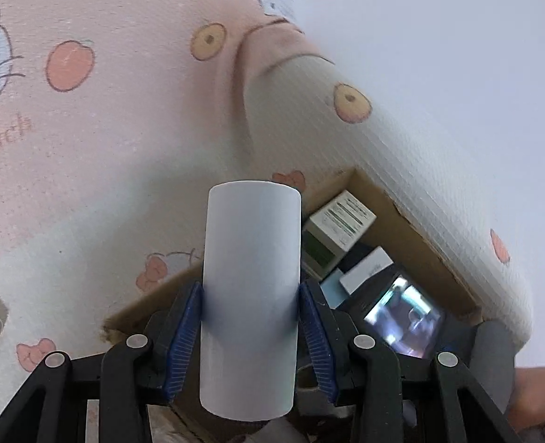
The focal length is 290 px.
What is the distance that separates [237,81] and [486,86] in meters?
0.430

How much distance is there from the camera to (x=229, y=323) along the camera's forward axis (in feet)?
0.349

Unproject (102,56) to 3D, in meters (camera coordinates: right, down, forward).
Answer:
(-0.215, -0.210, 0.276)

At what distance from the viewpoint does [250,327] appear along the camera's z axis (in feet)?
0.345

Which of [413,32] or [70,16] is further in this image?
[413,32]

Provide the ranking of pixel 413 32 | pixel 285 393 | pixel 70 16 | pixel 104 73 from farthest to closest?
pixel 413 32 > pixel 104 73 > pixel 70 16 > pixel 285 393

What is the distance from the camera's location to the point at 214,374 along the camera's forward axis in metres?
0.106

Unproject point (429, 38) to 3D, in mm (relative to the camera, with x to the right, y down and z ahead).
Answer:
(272, -303, 359)

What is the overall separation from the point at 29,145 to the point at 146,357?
0.355m

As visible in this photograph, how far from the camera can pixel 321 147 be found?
360 mm

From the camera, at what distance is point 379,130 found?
320 mm

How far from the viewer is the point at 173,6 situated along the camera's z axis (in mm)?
301

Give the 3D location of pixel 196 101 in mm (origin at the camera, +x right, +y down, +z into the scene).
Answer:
(-117, -187, 407)

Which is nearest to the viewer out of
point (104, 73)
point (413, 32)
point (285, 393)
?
point (285, 393)

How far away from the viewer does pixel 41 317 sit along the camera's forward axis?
244mm

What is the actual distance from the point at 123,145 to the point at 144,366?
0.368 meters

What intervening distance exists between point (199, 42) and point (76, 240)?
33.5 centimetres

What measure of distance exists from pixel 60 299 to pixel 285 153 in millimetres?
360

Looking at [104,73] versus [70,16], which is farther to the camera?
[104,73]

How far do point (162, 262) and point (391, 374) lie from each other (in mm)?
336

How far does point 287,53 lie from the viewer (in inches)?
14.45

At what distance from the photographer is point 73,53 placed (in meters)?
0.243
